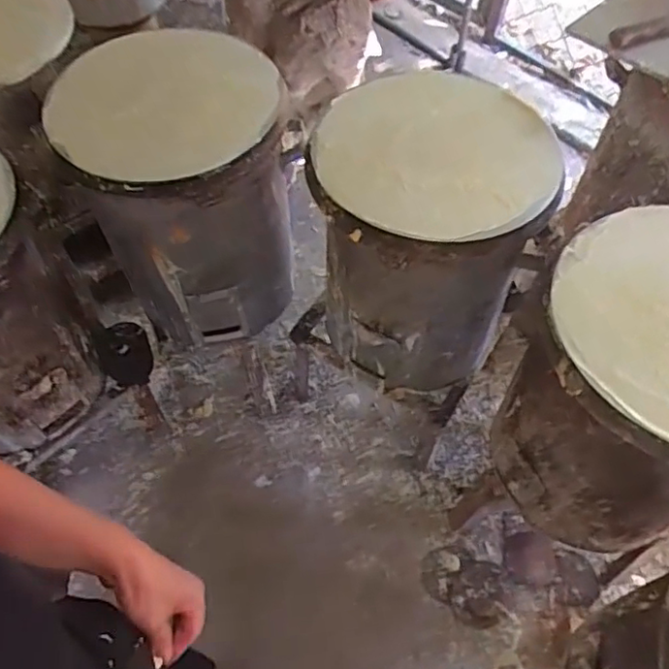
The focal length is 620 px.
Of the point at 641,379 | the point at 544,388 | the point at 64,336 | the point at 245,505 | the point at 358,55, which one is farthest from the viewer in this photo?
the point at 358,55

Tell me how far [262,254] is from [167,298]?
236 millimetres

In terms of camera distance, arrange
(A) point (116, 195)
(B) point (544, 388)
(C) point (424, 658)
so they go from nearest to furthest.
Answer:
(B) point (544, 388) → (A) point (116, 195) → (C) point (424, 658)

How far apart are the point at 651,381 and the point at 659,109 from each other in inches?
19.23

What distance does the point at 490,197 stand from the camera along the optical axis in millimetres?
958

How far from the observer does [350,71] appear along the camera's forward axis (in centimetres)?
206.4

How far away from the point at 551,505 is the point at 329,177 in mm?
668

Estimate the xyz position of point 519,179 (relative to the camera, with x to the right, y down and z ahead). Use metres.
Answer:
(0.283, -0.237, 0.952)

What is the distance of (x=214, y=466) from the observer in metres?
1.589

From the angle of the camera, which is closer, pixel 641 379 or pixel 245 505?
pixel 641 379

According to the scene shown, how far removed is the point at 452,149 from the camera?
973 millimetres

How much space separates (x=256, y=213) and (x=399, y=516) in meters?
0.828

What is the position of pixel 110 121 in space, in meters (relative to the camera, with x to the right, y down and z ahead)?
(-0.436, -0.413, 1.206)

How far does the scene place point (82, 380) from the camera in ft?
4.210

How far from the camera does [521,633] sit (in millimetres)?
1344

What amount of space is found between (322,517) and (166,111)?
0.980 metres

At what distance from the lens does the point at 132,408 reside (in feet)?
5.612

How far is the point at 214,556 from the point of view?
1475mm

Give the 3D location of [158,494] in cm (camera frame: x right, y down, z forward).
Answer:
(-44.1, 40.2, 155.5)

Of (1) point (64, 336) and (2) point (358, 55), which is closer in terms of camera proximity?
(1) point (64, 336)

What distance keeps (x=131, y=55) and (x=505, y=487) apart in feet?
3.467

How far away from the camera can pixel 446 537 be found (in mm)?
1459
